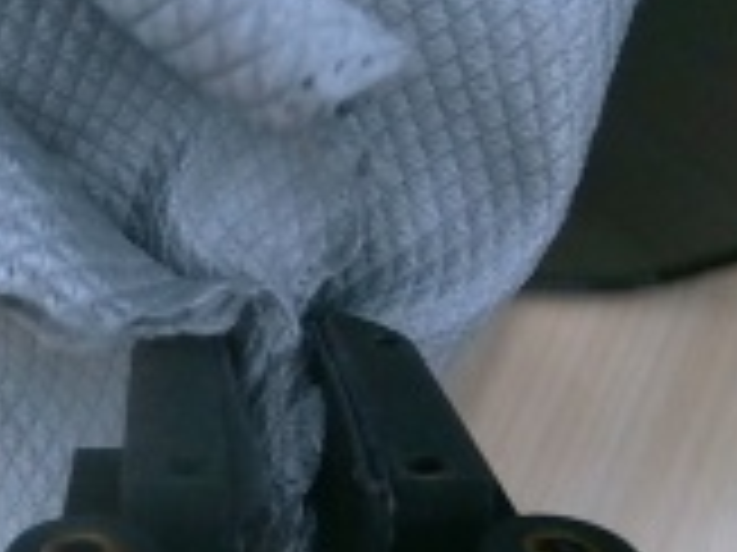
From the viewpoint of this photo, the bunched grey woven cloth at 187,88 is 9.7 cm away.
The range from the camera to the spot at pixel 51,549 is 6.5 cm.
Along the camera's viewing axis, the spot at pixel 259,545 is 9.1 cm out.
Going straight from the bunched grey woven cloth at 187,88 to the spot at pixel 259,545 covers 4.5 cm.
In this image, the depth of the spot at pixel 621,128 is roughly 14.5 cm.
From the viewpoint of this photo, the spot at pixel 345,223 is 10.2 cm away.
